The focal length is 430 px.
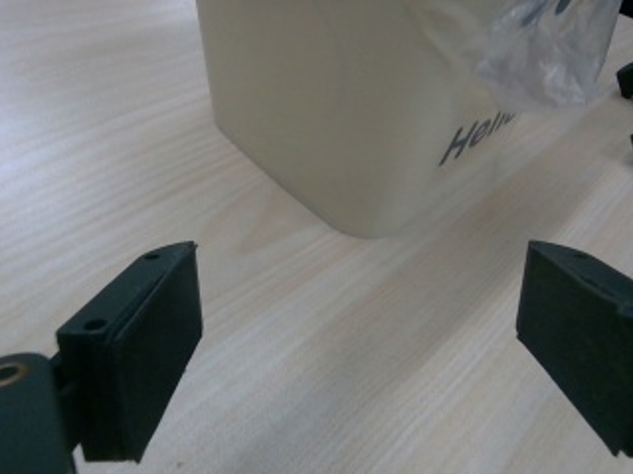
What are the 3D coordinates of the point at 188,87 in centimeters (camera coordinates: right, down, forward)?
(-8.3, -9.7, 27.9)

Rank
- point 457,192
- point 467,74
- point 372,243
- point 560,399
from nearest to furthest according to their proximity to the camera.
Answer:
point 467,74
point 560,399
point 372,243
point 457,192

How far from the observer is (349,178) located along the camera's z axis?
18.5 centimetres

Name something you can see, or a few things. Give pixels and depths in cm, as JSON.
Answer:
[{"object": "bin", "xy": [335, 109], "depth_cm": 16.7}]

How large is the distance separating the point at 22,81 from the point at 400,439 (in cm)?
29.2

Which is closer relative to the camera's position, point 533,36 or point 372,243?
point 533,36

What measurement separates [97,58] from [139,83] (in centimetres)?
4.3

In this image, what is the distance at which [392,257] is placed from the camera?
204 millimetres

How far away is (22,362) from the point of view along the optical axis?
6.4cm

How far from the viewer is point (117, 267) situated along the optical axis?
18.5 cm

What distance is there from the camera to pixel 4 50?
286 millimetres

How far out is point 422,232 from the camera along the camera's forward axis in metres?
0.217

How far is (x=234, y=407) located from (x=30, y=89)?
0.234 meters

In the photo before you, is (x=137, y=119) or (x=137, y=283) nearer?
(x=137, y=283)

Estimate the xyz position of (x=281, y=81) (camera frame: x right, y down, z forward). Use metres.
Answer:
(-0.014, -0.066, 0.181)

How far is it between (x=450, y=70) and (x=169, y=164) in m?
0.153

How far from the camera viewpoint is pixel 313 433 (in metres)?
0.149

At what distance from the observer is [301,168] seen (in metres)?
0.205
